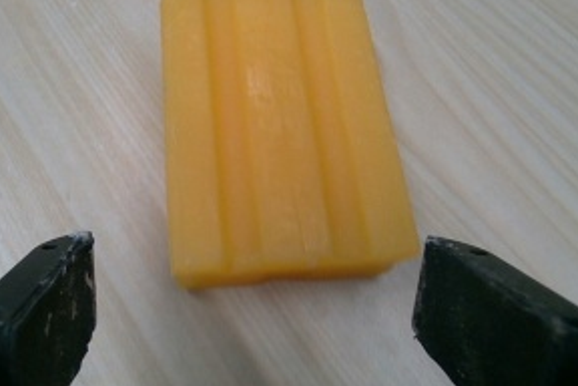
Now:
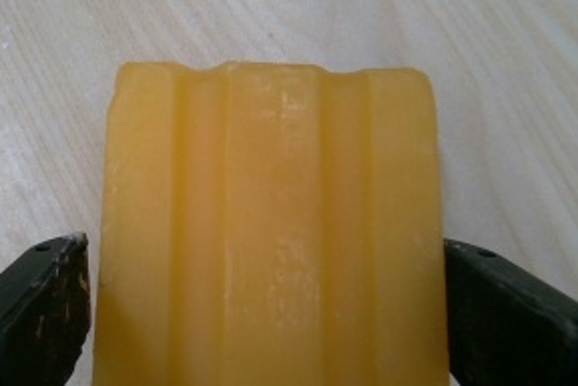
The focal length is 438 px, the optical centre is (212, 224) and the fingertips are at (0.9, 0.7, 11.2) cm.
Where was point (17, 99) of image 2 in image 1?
[87, 39]
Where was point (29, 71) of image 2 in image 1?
[92, 18]
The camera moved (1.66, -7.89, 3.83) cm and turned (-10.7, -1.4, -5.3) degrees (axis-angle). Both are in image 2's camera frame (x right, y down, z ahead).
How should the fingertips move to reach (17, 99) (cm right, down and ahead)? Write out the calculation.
Match in image 1: (87, 39)
Lens distortion: small
Corrected for the turn = (87, 39) rotated by (10.7, 1.4, 5.3) degrees = (109, -77)
Shift in y = -77 - 99 = -176 px
Pixels from centre = -77 - 224 = -301 px
Depth = (focal length · move down - pixels from centre · move ahead) / shift = (438 · (-7.89) - (-301) · 3.83) / (-176) = (-3455.82 - (-1152.83)) / (-176) = -2302.99 / (-176) = 13.1 cm
Right of the camera = (x - centre x) · depth / focal length = (17 - 212) · 13.1 / 438 = -5.8 cm
Down from the camera = (y - centre y) · depth / focal length = (99 - 224) · 13.1 / 438 = -3.7 cm
From the fingertips = (right, down, depth) - fingertips = (-5.8, -3.7, 13.1) - (0.9, 0.7, 11.2) = (-6.7, -4.4, 1.9) cm
If I closed now, would that point be between the fingertips? no
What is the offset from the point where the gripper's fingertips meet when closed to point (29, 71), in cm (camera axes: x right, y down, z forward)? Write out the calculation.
Match in image 1: (92, 18)
Lens distortion: small
Corrected for the turn = (92, 18) rotated by (10.7, 1.4, 5.3) degrees = (116, -103)
Shift in y = -103 - 71 = -174 px
Pixels from centre = -103 - 224 = -327 px
Depth = (focal length · move down - pixels from centre · move ahead) / shift = (438 · (-7.89) - (-327) · 3.83) / (-174) = (-3455.82 - (-1252.41)) / (-174) = -2203.41 / (-174) = 12.7 cm
Right of the camera = (x - centre x) · depth / focal length = (29 - 212) · 12.7 / 438 = -5.3 cm
Down from the camera = (y - centre y) · depth / focal length = (71 - 224) · 12.7 / 438 = -4.4 cm
From the fingertips = (right, down, depth) - fingertips = (-5.3, -4.4, 12.7) - (0.9, 0.7, 11.2) = (-6.2, -5.1, 1.5) cm
If I closed now, would that point be between the fingertips? no
